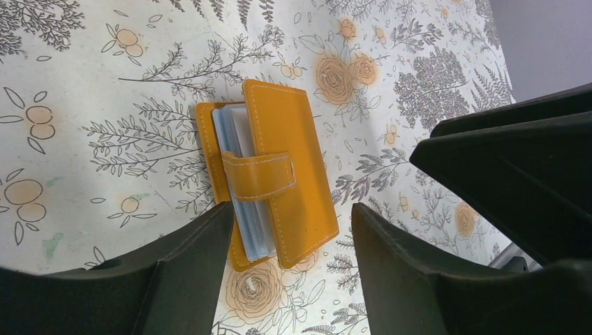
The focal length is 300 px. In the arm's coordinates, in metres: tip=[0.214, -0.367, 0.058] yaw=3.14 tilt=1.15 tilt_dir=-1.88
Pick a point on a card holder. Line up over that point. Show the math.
Card holder: pixel (278, 177)
Where the gripper would land: (276, 209)
Error right in the image ≈ -0.004 m
Error up in the image ≈ 0.016 m
Image right, in the arm's axes = (cos(yaw), sin(yaw)) = (cos(3.14), sin(3.14)) = (-1.000, 0.002)
Image up, in the arm's axes = (-sin(yaw), cos(yaw)) = (-0.002, -1.000)
Move = error right × image right + error up × image up = -0.004 × (-1.000, 0.002) + 0.016 × (-0.002, -1.000) = (0.004, -0.016) m
Target = tip + move = (0.214, -0.367) + (0.004, -0.016) = (0.218, -0.383) m
Distance to move = √(0.004² + (-0.016)²) = 0.016 m
Lined up already (within 0.02 m)? 0.016 < 0.02, so yes
